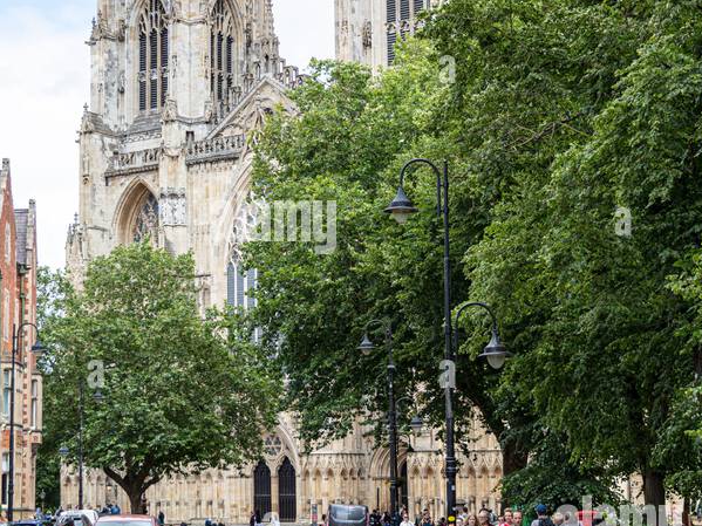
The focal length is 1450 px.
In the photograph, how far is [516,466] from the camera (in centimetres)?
4198

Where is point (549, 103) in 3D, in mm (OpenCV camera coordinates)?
(3410, -2751, 25312)

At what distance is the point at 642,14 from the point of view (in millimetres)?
23656

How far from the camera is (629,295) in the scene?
923 inches

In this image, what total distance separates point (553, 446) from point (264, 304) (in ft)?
56.5

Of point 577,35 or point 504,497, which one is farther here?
point 504,497

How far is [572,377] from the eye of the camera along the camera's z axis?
2713cm

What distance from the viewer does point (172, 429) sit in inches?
2981

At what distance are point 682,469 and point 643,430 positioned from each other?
4.14 meters

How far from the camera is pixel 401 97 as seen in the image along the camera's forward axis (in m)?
51.5

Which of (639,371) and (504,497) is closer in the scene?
(639,371)

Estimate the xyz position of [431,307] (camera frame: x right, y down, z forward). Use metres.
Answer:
(2.16, 1.20, 39.07)

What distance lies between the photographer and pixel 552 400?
2813cm

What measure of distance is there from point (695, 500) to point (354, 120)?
30.3 meters

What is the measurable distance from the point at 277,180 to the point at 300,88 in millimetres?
4580

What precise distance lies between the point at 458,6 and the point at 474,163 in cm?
283

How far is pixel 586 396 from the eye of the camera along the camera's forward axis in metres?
27.2

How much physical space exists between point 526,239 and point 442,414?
22316mm

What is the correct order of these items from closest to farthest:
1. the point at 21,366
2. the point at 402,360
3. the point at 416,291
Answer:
the point at 416,291 → the point at 402,360 → the point at 21,366

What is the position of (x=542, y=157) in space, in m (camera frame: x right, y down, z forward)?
(3.33, -1.84, 25.60)

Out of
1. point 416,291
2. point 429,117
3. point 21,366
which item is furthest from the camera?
point 21,366

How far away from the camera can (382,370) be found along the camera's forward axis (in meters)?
48.7

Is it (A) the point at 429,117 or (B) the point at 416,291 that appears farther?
(B) the point at 416,291
